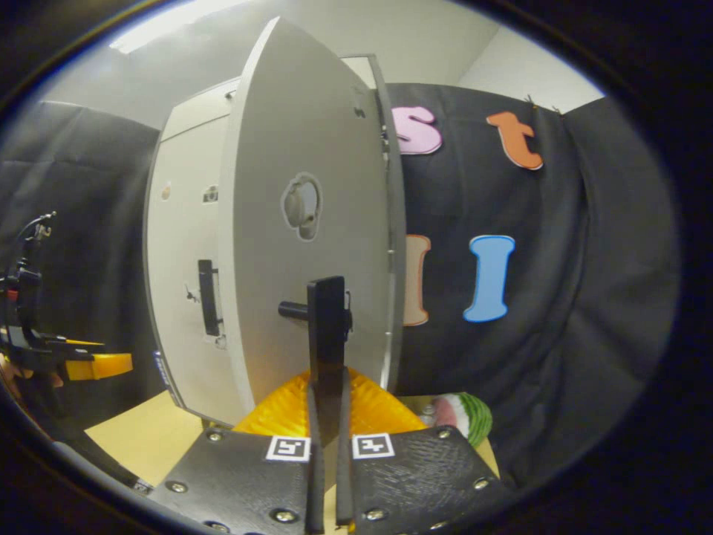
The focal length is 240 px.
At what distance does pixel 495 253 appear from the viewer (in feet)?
2.117

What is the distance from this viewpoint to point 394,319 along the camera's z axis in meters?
0.342

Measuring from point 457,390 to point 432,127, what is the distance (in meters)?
1.053

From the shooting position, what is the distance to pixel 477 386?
0.707 meters

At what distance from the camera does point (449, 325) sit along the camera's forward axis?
0.703m

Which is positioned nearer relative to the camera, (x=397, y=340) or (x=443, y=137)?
(x=397, y=340)

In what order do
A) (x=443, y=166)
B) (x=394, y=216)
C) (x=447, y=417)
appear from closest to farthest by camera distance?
(x=394, y=216) < (x=447, y=417) < (x=443, y=166)

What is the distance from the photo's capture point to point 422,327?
2.367 feet

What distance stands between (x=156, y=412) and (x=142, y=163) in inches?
45.74

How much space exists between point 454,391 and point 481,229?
0.654 metres

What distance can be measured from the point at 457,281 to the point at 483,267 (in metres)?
0.095

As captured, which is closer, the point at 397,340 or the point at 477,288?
the point at 397,340

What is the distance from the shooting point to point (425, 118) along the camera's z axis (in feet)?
2.147

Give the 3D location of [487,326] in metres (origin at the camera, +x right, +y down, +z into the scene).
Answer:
(0.433, 0.211, 0.674)

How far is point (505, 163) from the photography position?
601 mm

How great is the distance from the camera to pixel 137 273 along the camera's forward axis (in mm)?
605

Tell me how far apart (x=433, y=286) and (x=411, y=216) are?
9.69 inches

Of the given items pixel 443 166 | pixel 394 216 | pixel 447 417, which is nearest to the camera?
pixel 394 216

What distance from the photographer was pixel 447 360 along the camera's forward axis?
717 millimetres

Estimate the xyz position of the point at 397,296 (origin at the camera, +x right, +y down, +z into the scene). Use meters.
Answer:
(0.060, 0.048, 0.339)

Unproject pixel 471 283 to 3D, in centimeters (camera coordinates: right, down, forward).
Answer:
(35.4, 5.3, 67.3)

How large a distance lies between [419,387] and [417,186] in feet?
2.534

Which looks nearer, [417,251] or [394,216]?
[394,216]
